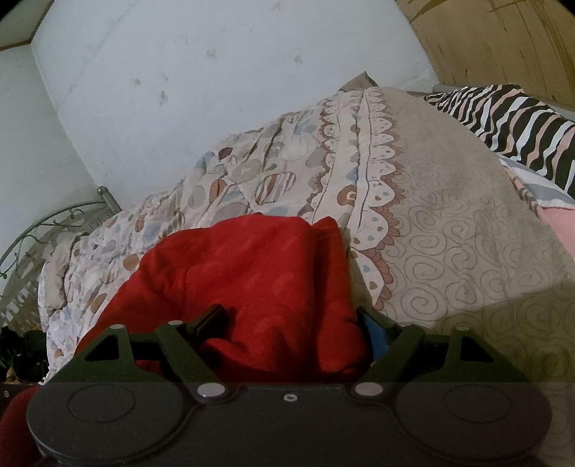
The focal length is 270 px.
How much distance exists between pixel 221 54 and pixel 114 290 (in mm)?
1266

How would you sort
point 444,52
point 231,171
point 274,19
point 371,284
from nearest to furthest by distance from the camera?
point 371,284, point 231,171, point 444,52, point 274,19

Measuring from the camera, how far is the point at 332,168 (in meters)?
0.358

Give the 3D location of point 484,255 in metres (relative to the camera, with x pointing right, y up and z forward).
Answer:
(0.110, -0.004, 0.124)

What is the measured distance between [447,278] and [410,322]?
1.34 inches

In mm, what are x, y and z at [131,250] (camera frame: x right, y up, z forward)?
(-434, -5, 638)

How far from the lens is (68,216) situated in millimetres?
1387

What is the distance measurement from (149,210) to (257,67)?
975 millimetres

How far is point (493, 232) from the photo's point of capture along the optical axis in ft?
0.442

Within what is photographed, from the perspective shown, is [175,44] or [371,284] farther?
[175,44]

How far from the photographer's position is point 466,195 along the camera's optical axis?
0.178 meters

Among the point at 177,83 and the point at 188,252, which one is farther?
the point at 177,83

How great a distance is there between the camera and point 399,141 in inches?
12.10

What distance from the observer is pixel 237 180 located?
50.8 centimetres

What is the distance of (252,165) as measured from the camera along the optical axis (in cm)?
52.3

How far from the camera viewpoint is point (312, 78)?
44.73 inches

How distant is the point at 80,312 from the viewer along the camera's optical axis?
0.553 meters

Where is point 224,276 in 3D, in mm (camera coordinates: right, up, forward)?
(-39, -16, 154)

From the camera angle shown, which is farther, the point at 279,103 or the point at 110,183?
the point at 110,183

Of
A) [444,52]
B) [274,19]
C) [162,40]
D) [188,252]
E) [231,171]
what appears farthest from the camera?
[162,40]

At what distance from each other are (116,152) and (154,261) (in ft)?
6.230

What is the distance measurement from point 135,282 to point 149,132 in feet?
5.461

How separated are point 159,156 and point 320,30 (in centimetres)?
121.7
